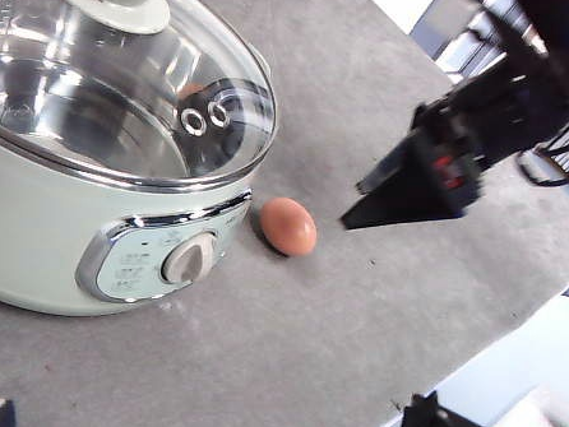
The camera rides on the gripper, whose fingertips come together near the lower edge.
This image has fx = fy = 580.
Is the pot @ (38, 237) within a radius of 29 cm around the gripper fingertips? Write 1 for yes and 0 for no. 1
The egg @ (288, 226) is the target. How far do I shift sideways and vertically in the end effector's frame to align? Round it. The gripper should go 7 cm right and 5 cm down.
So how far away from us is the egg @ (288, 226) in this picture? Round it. It's roughly 51 cm from the lens.
